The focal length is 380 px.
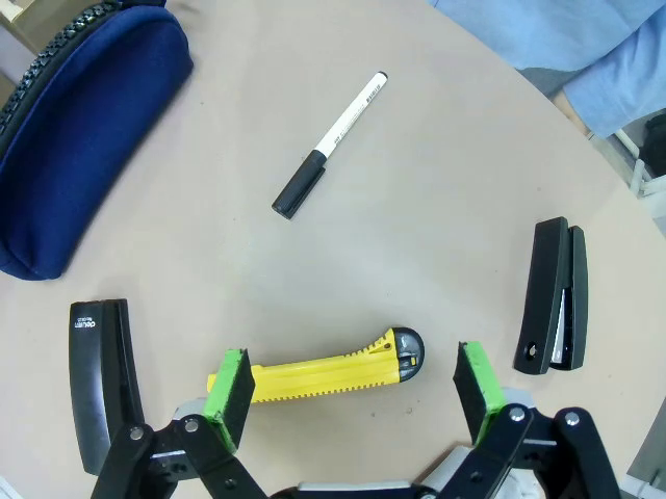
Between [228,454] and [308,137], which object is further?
[308,137]

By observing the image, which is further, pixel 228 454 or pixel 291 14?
pixel 291 14

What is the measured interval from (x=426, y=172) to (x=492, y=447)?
0.223 metres

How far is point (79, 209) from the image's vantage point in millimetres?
216

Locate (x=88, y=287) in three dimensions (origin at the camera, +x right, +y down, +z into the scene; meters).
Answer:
(-0.177, 0.022, 0.230)

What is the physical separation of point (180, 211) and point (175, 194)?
1.3 centimetres

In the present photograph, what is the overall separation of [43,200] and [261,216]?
6.01 inches

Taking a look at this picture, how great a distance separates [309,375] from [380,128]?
185 millimetres

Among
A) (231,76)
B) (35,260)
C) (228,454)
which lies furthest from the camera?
(231,76)

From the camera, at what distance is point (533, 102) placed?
0.963 ft

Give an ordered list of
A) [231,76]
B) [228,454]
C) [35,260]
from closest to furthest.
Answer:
1. [228,454]
2. [35,260]
3. [231,76]

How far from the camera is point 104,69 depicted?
0.601ft

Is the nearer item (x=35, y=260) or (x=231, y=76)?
(x=35, y=260)

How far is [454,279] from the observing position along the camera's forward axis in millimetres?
263

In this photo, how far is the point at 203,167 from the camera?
0.820 ft

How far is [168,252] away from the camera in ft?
0.790

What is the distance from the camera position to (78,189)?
209 mm

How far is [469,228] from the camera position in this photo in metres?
0.269

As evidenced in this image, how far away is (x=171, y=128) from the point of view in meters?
0.250

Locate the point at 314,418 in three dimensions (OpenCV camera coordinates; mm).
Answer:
(-12, 111, 240)

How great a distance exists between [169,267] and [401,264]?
0.161 meters

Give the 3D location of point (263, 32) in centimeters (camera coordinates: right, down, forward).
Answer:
(-5.7, -18.6, 26.8)
